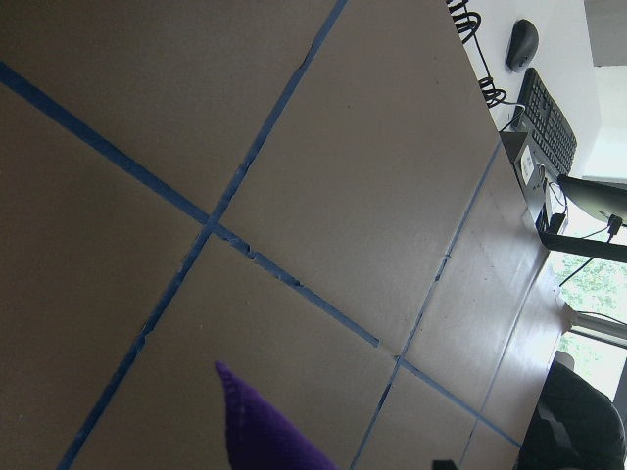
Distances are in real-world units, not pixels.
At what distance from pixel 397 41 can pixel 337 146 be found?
0.486ft

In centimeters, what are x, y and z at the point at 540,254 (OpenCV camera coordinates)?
(50.9, 3.7, 102.5)

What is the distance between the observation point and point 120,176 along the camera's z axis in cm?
32.0

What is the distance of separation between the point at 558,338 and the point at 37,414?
1335 millimetres

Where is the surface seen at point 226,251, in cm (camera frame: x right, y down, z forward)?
(-7.6, 1.2, 39.8)

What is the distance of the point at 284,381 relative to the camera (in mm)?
484

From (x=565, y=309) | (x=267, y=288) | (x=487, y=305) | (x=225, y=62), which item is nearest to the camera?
(x=225, y=62)

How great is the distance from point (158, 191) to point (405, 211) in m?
0.343

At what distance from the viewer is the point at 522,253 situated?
36.93 inches

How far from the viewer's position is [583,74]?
1.297 metres

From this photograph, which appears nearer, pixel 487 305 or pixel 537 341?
pixel 487 305

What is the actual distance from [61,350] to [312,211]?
0.253 m

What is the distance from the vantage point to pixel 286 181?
0.433 m

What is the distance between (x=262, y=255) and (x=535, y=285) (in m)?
0.835

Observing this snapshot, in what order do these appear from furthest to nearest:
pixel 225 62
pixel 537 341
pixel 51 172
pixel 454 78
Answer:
pixel 537 341 > pixel 454 78 > pixel 225 62 > pixel 51 172

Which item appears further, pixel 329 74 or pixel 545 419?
pixel 545 419

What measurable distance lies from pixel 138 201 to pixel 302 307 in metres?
0.214

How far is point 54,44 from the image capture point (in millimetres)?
276

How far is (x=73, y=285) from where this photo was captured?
311mm

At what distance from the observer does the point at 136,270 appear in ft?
1.122

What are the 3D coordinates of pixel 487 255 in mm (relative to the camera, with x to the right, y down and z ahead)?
(308, 31, 811)

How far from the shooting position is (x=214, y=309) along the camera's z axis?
1.313 feet

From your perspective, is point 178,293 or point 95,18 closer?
point 95,18
